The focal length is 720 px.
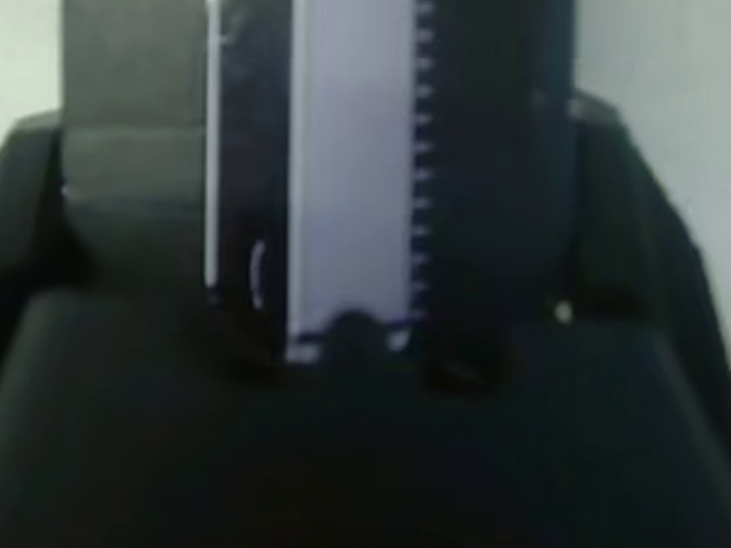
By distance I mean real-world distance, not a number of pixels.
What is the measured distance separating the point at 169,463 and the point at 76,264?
0.130 feet

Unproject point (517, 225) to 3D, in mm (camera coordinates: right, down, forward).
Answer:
(17, -6, 82)

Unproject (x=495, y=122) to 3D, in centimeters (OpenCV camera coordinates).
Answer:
(1.5, -1.7, 8.1)

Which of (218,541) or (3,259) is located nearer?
(218,541)

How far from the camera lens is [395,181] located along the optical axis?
0.081m

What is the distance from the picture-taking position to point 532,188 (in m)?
0.082

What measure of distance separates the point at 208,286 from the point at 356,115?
0.025 meters

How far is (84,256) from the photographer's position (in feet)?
0.264

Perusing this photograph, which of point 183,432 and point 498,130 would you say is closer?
point 183,432

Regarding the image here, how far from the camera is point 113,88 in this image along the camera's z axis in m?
0.079

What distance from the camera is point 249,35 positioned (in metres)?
0.078

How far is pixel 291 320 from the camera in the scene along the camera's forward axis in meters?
0.081

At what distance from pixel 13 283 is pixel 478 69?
55mm

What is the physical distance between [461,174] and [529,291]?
15 mm

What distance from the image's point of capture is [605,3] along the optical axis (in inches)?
4.35

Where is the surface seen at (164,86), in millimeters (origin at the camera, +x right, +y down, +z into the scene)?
(-23, -21, 78)

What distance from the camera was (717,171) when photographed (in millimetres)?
113

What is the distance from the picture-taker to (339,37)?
3.09 inches

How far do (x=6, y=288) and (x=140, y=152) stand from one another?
0.021m
